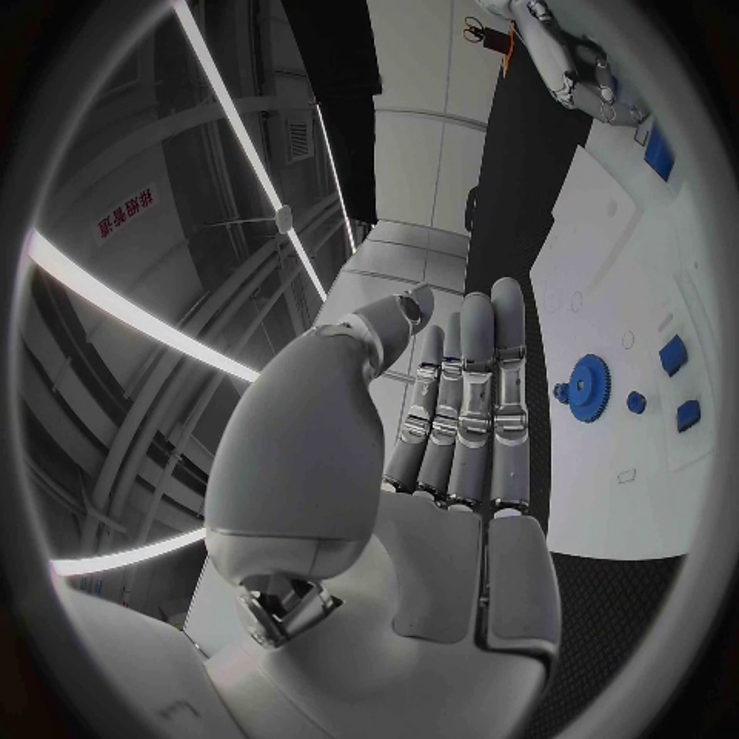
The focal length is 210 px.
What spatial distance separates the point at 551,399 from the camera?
8.42 inches

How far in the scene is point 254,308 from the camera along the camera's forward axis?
7.153 feet

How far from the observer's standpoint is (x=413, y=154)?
1408mm

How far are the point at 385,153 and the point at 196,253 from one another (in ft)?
6.975

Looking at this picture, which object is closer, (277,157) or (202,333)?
(202,333)

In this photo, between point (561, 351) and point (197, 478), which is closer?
point (561, 351)

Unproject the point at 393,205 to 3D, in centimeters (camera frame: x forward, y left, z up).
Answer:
(189.1, -20.7, 134.2)

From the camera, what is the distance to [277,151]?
8.778 feet

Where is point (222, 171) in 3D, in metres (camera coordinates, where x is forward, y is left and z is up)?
(1.629, 1.745, 1.832)

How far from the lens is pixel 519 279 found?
0.369 m

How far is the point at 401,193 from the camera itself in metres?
1.749

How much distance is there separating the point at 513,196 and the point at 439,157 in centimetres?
139.8

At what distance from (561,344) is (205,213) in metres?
3.012

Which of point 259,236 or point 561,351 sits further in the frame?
point 259,236

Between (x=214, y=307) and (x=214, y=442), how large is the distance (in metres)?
1.197

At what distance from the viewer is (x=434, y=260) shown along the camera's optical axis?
6.445 feet

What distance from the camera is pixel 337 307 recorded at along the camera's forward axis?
1.807 m
